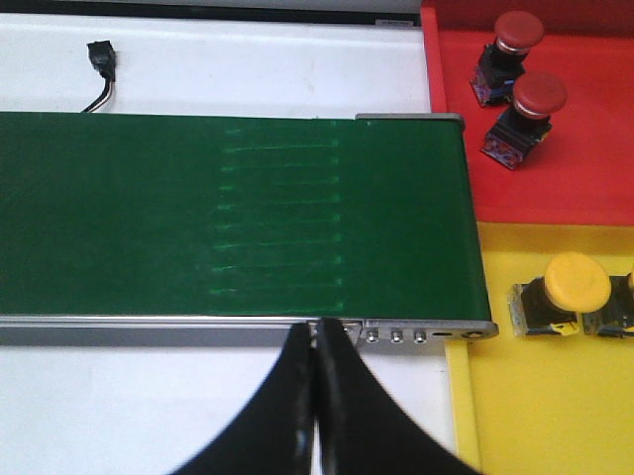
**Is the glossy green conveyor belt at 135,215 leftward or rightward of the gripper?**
Left for the glossy green conveyor belt at 135,215.

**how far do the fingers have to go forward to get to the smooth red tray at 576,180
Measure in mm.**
299 millimeters along the approach axis.

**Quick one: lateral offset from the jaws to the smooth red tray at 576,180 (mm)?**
Estimate: 213 millimeters right.

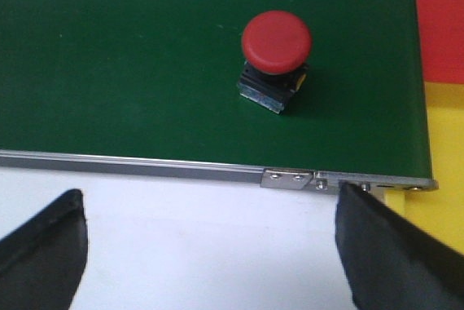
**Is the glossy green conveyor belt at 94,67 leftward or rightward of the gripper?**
Left for the glossy green conveyor belt at 94,67.

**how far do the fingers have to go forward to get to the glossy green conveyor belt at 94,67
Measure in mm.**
199 millimeters along the approach axis.

